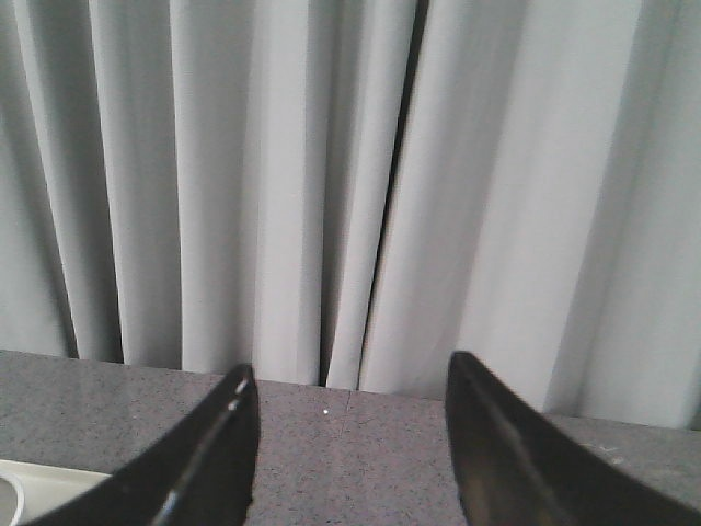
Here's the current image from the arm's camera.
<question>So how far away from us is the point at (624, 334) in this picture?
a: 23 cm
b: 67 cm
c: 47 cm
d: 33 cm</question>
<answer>b: 67 cm</answer>
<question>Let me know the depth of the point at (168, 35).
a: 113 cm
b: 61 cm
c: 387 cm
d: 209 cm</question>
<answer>b: 61 cm</answer>
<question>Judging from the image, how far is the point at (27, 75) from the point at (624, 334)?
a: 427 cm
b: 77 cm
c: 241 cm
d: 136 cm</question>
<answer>b: 77 cm</answer>
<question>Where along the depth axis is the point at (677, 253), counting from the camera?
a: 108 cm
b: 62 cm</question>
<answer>b: 62 cm</answer>
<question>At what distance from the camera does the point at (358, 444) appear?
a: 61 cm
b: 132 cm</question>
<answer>a: 61 cm</answer>
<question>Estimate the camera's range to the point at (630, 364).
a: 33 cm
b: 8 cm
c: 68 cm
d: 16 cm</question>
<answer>c: 68 cm</answer>
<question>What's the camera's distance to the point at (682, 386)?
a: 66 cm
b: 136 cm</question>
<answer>a: 66 cm</answer>
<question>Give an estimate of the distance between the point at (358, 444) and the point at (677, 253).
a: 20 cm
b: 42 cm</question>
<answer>b: 42 cm</answer>
